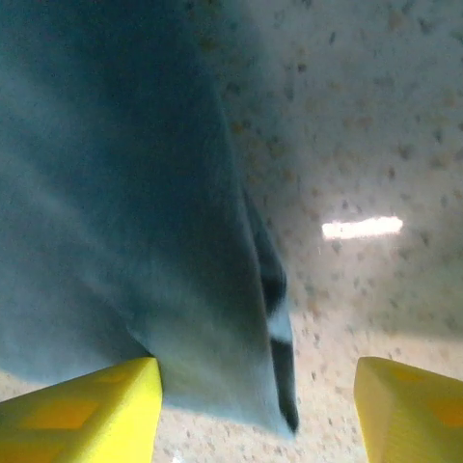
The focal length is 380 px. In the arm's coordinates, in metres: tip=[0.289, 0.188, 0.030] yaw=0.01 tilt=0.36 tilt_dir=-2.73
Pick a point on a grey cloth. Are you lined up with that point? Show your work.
Grey cloth: pixel (105, 238)
Spot straight below the gripper: (260, 366)
Error right in the picture ≈ -0.044 m
Error up in the picture ≈ 0.026 m
Picture right, in the arm's axes = (cos(yaw), sin(yaw)) = (cos(0.01), sin(0.01)) = (1.000, 0.010)
Picture up, in the arm's axes = (-sin(yaw), cos(yaw)) = (-0.010, 1.000)
Move = error right × picture right + error up × picture up = -0.044 × (1.000, 0.010) + 0.026 × (-0.010, 1.000) = (-0.044, 0.026) m
Target = tip + move = (0.289, 0.188) + (-0.044, 0.026) = (0.245, 0.214) m
Distance to move = √((-0.044)² + 0.026²) = 0.051 m
Lined up (within 0.02 m)? 0.051 ≥ 0.02, so no
